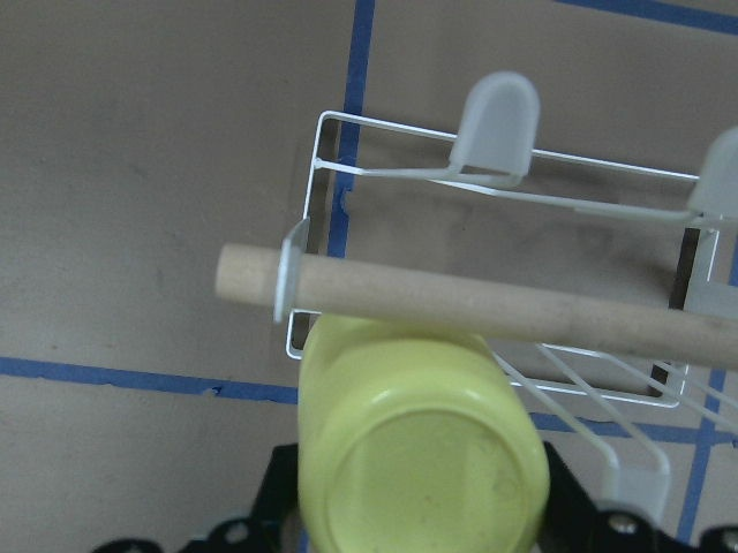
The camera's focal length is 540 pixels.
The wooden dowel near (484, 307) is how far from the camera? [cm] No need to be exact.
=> 13 cm
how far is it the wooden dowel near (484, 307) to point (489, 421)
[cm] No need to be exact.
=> 3 cm
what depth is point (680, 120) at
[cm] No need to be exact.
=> 30 cm
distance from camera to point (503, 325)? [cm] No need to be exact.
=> 13 cm
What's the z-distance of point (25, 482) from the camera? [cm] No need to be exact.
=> 30 cm
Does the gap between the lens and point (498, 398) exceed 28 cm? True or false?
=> false
